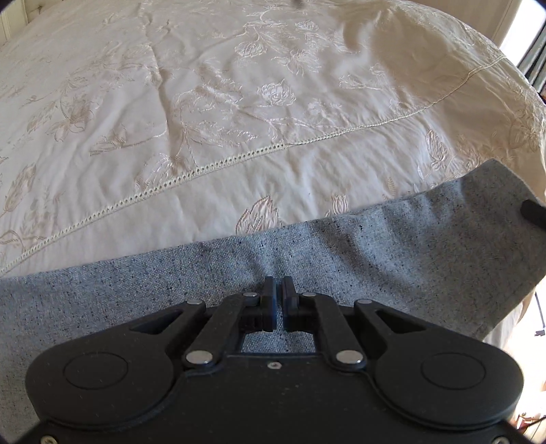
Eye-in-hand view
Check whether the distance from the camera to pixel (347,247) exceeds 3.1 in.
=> yes
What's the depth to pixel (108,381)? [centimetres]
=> about 4.3 cm
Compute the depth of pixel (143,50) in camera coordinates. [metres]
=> about 0.304 m
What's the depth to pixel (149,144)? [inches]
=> about 8.5 in
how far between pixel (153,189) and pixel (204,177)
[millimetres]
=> about 45 mm
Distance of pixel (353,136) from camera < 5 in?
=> no
